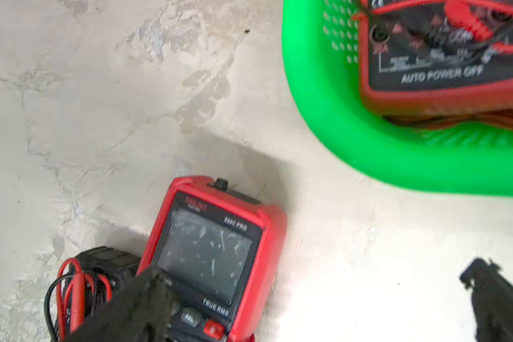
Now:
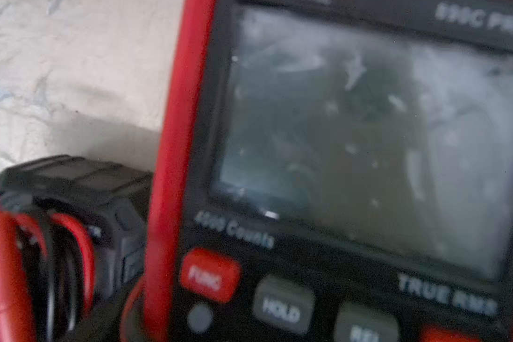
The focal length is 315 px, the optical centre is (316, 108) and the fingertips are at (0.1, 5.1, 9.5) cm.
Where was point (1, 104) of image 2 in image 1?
[78, 217]
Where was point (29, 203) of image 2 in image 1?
[89, 269]
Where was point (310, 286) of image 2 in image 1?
[179, 300]
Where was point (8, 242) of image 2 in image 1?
[81, 285]
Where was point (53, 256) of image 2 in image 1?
[96, 292]
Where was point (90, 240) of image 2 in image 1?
[110, 287]
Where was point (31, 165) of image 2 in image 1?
[91, 251]
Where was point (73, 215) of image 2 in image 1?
[105, 276]
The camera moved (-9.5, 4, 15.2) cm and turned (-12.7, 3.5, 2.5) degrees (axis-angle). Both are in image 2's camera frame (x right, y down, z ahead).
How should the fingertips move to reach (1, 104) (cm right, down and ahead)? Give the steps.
Match in image 1: (78, 217)
Lens distortion: small
Without the rotation = (78, 217) rotated by (12.7, -3.5, -2.5) degrees = (64, 157)
Shift in x = 64 - 1 = 63 px
Pixels from centre = 64 - 316 = -252 px
Depth = (focal length × move right - pixels from centre × move ahead) / shift = (315 × (-9.5) - (-252) × 15.2) / 63 = (-2992.5 - (-3830.4)) / 63 = 837.9 / 63 = 13.3 cm
Right of the camera = (x - centre x) × depth / focal length = (1 - 316) × 13.3 / 315 = -13.3 cm
Down from the camera = (y - centre y) × depth / focal length = (104 - 108) × 13.3 / 315 = -0.2 cm
From the fingertips = (right, down, depth) - fingertips = (-13.3, -0.2, 13.3) - (0.1, 5.1, 9.5) = (-13.4, -5.3, 3.8) cm
If I closed now, would that point be between the fingertips? no
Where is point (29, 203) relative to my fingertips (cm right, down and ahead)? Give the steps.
Match in image 1: (89, 269)
Lens distortion: small, but non-square pixels can throw off triangulation
Depth by eye ≈ 9.9 cm
Right of the camera ≈ -9.1 cm
Down from the camera ≈ 2.8 cm
From the fingertips = (right, down, depth) - fingertips = (-9.1, 2.8, 9.9) - (0.1, 5.1, 9.5) = (-9.2, -2.3, 0.4) cm
If I closed now, would that point be between the fingertips? no
